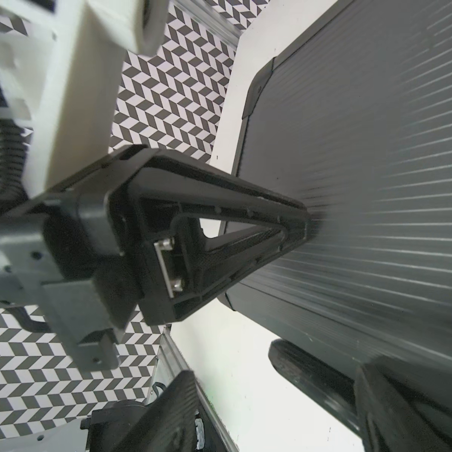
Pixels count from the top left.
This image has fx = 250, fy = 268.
**Question:** How far from the tips of my gripper is the large ribbed black case at pixel [423, 118]? Round it. Tell me briefly.
**Answer:** 12 cm in a straight line.

